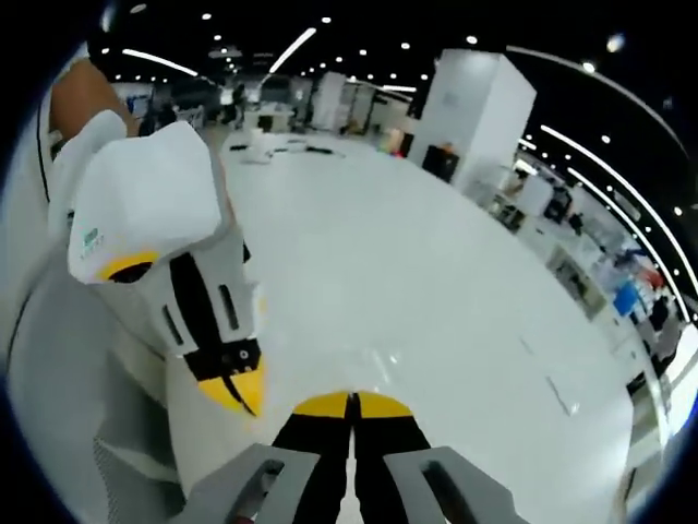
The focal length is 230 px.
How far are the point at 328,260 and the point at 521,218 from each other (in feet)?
8.17

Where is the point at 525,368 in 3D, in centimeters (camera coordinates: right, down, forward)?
(32.5, 16.8, 31.1)

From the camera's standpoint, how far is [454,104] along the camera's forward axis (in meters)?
2.03

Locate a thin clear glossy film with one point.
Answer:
[382,366]

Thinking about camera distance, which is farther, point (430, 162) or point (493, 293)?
point (430, 162)

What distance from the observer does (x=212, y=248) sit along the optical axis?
0.335 ft

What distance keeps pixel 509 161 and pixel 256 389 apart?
143.47 inches

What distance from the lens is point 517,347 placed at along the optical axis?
0.35 meters

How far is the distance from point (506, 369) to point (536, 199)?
244.3 centimetres

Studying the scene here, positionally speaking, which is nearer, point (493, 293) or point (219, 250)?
point (219, 250)

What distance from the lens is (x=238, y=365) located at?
13.0 centimetres

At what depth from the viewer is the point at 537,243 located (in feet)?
5.80

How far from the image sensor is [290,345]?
26.2 cm

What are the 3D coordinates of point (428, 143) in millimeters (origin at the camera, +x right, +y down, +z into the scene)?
(1035, -1773, 2556)

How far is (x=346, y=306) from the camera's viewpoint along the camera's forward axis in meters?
0.33

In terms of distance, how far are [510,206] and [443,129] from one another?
127.1 centimetres

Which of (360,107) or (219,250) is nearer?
(219,250)

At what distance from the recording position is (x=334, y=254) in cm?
41.3
